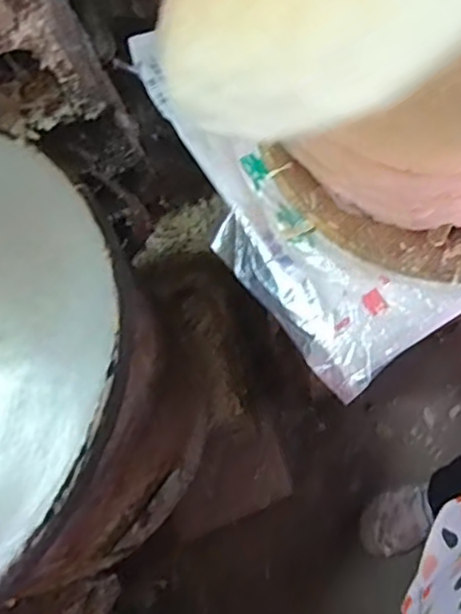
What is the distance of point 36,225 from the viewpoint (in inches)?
21.02

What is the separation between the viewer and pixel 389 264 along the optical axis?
0.635 meters

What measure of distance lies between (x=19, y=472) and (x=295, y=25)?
34.4 centimetres

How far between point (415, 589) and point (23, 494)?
28.9cm

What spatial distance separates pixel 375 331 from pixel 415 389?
0.695 meters

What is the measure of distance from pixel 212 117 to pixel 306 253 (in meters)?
0.255

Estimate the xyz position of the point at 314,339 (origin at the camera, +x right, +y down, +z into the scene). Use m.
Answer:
(0.084, 0.027, 0.626)

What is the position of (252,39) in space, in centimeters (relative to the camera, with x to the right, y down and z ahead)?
(1.3, -17.7, 39.7)

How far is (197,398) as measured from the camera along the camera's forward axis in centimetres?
91.1

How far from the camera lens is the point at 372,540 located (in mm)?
1171

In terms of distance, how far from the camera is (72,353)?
504 millimetres

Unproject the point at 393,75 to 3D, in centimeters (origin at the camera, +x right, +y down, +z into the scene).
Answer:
(8.8, -12.5, 32.0)

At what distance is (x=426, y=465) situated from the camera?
4.039 feet

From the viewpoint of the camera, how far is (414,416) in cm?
126.3

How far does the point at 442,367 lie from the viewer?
123.0cm

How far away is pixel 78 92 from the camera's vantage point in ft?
2.594
